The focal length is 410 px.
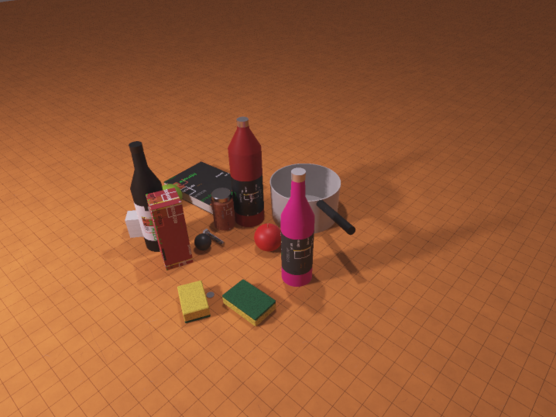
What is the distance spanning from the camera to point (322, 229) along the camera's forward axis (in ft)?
3.762

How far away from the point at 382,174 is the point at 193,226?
2.166ft

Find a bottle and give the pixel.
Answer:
(246, 175)

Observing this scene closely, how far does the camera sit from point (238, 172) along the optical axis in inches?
42.00

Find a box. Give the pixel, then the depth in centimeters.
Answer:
(170,228), 96.9 centimeters

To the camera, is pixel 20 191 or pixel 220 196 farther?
pixel 20 191

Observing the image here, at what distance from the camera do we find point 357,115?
5.885 ft

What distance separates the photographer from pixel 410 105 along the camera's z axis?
1868mm

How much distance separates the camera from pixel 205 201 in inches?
48.24

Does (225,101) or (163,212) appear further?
(225,101)

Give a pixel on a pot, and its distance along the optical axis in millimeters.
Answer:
[315, 189], 1271 millimeters

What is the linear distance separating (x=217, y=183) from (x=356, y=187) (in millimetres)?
450

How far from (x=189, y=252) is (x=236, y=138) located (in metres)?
0.313

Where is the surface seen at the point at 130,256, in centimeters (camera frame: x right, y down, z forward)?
(-39.2, 12.7, 108.0)

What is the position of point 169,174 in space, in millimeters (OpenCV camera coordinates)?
(-375, -120, 1417)

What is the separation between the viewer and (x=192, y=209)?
1245 mm

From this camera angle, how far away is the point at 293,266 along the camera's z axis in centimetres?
94.2

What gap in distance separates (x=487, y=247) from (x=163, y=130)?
1277 mm

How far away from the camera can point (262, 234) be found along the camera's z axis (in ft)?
3.432

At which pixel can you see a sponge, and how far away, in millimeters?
(249,302), 909 millimeters

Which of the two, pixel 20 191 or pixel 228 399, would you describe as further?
pixel 20 191
